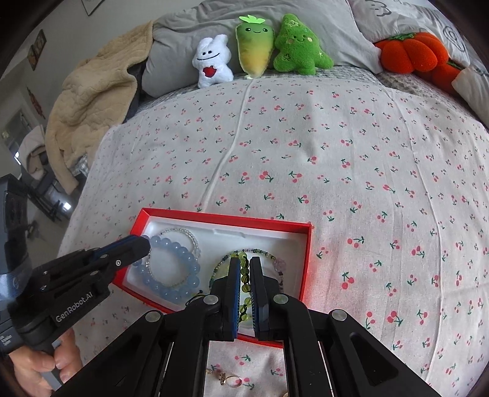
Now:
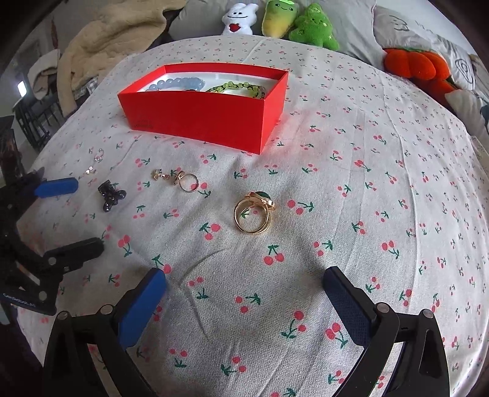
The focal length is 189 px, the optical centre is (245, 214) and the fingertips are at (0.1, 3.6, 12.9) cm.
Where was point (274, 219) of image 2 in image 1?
out of view
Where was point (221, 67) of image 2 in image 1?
[219, 218]
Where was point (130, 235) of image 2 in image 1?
out of view
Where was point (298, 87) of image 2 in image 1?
[319, 194]
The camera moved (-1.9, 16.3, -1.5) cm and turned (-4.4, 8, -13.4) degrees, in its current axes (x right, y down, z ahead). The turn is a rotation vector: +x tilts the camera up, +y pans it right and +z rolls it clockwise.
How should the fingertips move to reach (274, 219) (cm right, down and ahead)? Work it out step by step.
In image 1: out of view, so can't triangulate
Depth by eye ≈ 12.8 cm
Right of the camera = (x − centre x) × depth ÷ focal length = (274 − 245) × 12.8 ÷ 189 = 2.0 cm
Down from the camera = (y − centre y) × depth ÷ focal length = (219 − 214) × 12.8 ÷ 189 = 0.3 cm
Offset = (right, down, depth) − fingertips = (2.0, 0.3, 12.8) − (0.1, 3.6, 12.9) = (1.9, -3.3, -0.1) cm
Between the fingers? no
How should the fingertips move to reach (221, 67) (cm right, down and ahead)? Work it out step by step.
In image 1: (219, 218)
Lens distortion: too large to triangulate
Depth by eye ≈ 17.7 cm
Right of the camera ≈ -2.9 cm
Down from the camera ≈ -17.9 cm
Offset = (right, down, depth) − fingertips = (-2.9, -17.9, 17.7) − (0.1, 3.6, 12.9) = (-3.0, -21.5, 4.8) cm
Between the fingers? no
